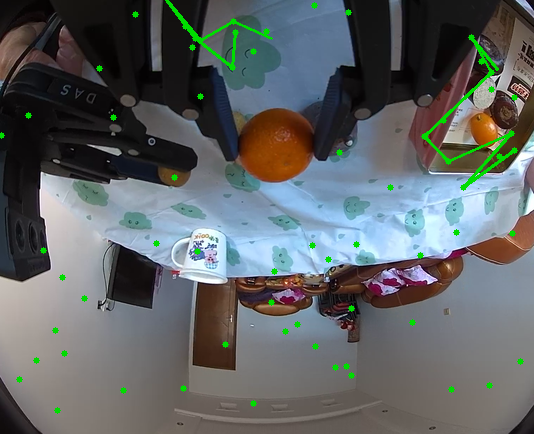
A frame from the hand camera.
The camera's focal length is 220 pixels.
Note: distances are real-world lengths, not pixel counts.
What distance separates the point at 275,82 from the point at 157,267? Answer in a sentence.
It comes to 230.3 centimeters.

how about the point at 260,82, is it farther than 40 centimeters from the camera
no

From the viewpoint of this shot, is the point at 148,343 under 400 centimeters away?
yes

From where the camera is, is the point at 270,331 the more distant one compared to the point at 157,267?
yes

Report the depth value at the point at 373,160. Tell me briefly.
Estimated at 22.4 centimeters.

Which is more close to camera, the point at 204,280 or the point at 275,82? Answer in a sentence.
That would be the point at 275,82.

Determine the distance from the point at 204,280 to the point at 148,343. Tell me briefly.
Approximately 245.4 centimeters.

